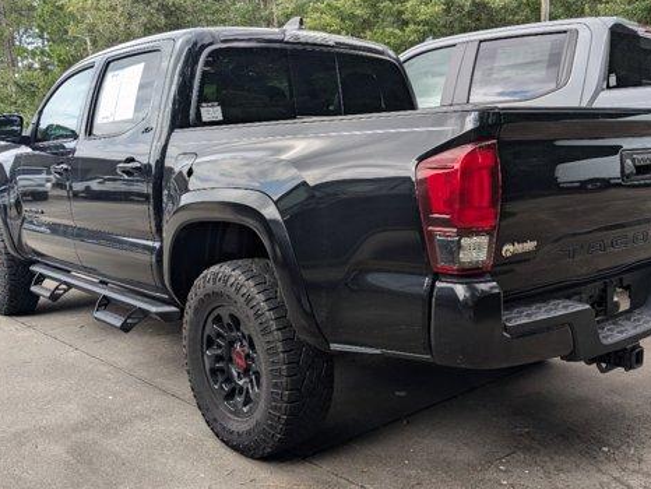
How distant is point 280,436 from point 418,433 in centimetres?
75

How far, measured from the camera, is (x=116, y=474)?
3.13 m

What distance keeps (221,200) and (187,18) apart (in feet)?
95.7

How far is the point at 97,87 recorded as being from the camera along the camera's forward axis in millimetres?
4517

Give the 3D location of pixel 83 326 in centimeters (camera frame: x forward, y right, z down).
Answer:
(560, -188, 63)

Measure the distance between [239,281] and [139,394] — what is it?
1353 millimetres

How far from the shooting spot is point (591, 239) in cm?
279

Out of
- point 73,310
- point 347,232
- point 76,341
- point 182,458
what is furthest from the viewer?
point 73,310

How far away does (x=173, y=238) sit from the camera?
350 cm

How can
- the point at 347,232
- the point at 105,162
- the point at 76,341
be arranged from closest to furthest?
the point at 347,232 → the point at 105,162 → the point at 76,341

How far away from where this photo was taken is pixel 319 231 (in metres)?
2.73

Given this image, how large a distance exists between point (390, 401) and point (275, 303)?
3.75 ft

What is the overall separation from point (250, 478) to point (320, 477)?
0.98ft

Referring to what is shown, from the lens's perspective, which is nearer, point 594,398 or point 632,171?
point 632,171

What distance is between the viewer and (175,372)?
174 inches

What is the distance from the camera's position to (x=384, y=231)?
99.8 inches

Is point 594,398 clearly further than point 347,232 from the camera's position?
Yes

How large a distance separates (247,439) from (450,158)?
5.18 ft

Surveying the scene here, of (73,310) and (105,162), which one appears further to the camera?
(73,310)

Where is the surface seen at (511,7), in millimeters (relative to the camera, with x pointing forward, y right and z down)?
(21911, 5676, -7193)

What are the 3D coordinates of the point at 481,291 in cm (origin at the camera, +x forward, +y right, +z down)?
(234, 51, 15)

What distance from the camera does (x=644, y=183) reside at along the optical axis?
296 centimetres

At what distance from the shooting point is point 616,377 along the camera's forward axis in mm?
4028
